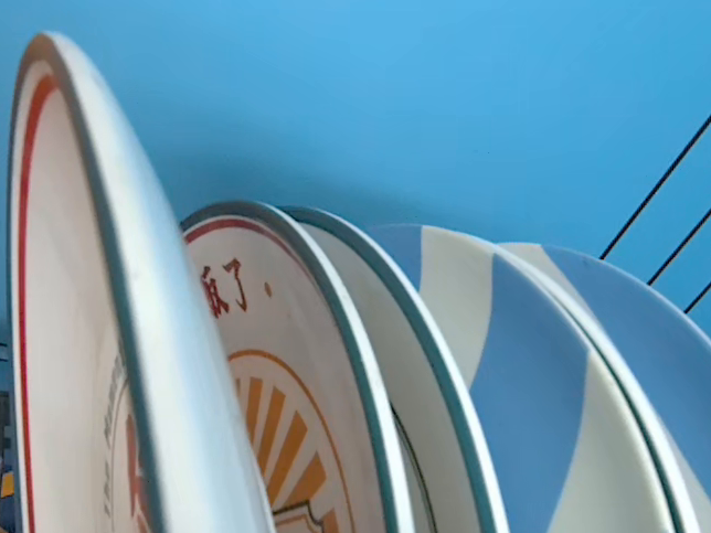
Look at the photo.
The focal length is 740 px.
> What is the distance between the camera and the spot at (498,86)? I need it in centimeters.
Depth: 34.0 cm.
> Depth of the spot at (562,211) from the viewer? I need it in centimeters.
Approximately 38.8 cm.
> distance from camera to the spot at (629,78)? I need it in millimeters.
348 mm from the camera.
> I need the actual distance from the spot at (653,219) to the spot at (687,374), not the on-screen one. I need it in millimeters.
I'd say 224 mm.
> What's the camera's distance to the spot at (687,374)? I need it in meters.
The spot at (687,374) sits about 0.193 m away.
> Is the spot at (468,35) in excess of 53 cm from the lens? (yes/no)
no
